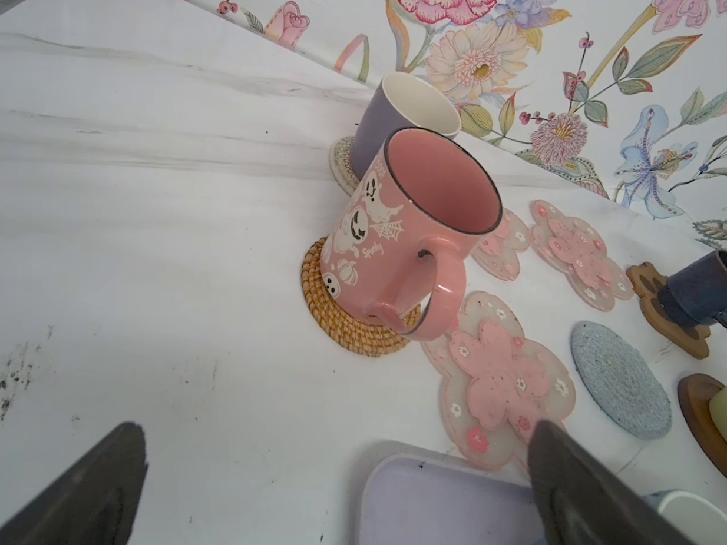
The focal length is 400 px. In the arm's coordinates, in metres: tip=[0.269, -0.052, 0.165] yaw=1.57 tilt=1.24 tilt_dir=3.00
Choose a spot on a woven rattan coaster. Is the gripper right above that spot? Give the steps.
Woven rattan coaster: pixel (360, 337)
Spot straight below the gripper: (217, 539)
Offset right in the image ~ 0.084 m
Offset up in the image ~ 0.116 m
Image right, in the arm's axes = (cos(yaw), sin(yaw)) = (cos(1.57), sin(1.57)) = (0.001, 1.000)
Image up, in the arm's axes = (-sin(yaw), cos(yaw)) = (-1.000, 0.001)
Move = offset right * image right + offset up * image up = 0.084 * (0.001, 1.000) + 0.116 * (-1.000, 0.001) = (-0.116, 0.084) m
Goal = tip + move = (0.269, -0.052) + (-0.116, 0.084) = (0.153, 0.032) m
Distance to move = sqrt((-0.116)**2 + 0.084**2) = 0.143 m
Lined up (within 0.02 m)? 0.143 >= 0.02, so no
